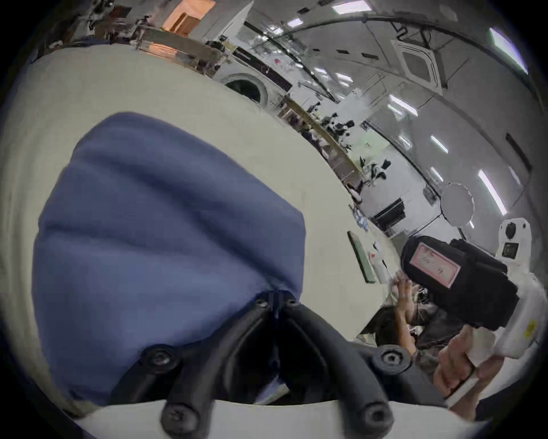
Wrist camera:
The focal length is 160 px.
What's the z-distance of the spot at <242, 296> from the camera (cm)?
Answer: approximately 12.1 cm
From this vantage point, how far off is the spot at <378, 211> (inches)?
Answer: approximately 168.5 in
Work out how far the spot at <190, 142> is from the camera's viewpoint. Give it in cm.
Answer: approximately 15.3 cm
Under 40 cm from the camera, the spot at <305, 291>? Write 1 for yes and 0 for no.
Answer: 1
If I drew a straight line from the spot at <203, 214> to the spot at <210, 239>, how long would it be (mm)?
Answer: approximately 24 mm
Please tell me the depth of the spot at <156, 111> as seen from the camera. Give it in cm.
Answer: approximately 18.0 cm
